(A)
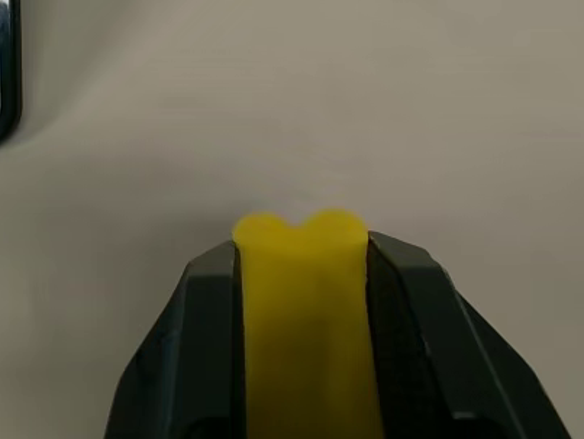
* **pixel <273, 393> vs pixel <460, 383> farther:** pixel <273, 393>
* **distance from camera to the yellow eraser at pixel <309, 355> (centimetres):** 9
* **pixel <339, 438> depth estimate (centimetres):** 8
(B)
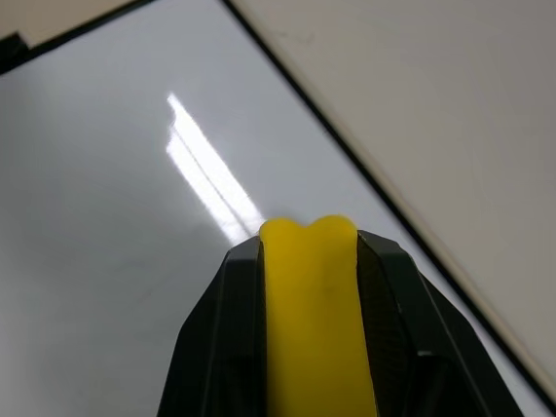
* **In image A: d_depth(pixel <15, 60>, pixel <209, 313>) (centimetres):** 8
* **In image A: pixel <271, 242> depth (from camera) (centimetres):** 9
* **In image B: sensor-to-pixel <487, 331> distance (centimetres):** 12
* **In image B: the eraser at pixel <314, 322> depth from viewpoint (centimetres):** 8
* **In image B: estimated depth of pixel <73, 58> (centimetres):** 14
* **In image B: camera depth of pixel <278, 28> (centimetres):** 16
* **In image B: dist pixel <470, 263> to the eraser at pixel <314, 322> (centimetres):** 8
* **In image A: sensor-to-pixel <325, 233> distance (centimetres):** 9
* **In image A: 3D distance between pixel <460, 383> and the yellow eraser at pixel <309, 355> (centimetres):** 3
